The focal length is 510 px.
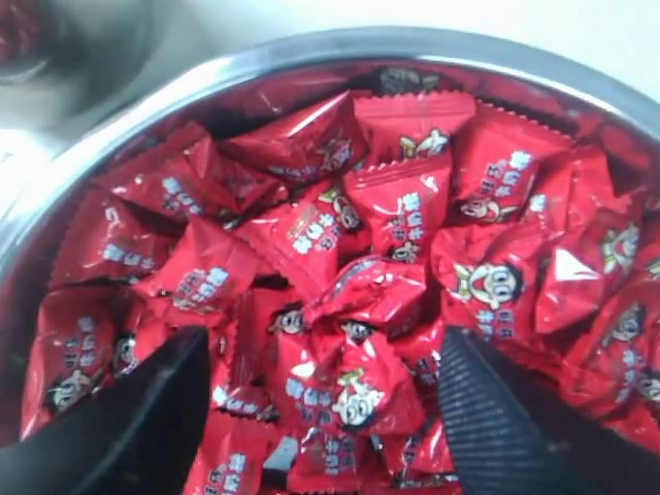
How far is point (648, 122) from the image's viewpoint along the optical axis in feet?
0.380

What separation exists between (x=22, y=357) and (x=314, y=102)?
0.351ft

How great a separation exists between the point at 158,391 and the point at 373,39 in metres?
0.089

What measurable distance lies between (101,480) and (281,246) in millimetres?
80

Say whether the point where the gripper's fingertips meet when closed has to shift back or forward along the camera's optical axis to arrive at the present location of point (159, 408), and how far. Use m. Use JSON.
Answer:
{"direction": "back", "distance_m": 0.033}

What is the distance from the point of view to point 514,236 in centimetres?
12.9

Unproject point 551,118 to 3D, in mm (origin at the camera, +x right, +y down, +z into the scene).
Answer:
(55, -26, 126)

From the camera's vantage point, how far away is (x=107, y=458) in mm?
67

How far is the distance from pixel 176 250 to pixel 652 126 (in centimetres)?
11.9

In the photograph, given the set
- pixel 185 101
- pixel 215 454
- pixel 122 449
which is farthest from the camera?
pixel 215 454

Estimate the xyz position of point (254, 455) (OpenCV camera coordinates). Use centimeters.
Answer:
(-2.1, 6.6, 14.7)

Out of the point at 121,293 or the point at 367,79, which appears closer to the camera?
the point at 367,79

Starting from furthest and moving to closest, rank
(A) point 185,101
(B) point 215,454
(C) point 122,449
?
(B) point 215,454 → (A) point 185,101 → (C) point 122,449

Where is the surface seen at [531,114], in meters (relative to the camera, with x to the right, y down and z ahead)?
(0.051, -0.028, 0.128)

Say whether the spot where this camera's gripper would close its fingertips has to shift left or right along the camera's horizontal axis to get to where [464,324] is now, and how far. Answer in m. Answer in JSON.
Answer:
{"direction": "right", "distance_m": 0.035}

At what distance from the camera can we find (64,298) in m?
0.136

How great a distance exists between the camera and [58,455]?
0.219ft

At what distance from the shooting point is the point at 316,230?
5.45 inches

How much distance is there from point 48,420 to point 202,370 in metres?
0.055

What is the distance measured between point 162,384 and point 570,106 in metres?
0.107

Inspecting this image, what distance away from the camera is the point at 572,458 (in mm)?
67

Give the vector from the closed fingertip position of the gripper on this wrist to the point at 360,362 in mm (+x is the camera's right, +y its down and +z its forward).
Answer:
(9, 3, 8)

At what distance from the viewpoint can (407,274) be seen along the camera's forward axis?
0.133 meters

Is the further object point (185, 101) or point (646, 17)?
point (646, 17)

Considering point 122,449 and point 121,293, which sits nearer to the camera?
point 122,449

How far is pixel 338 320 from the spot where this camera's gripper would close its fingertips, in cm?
1.6

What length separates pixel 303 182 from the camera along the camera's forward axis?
0.476ft
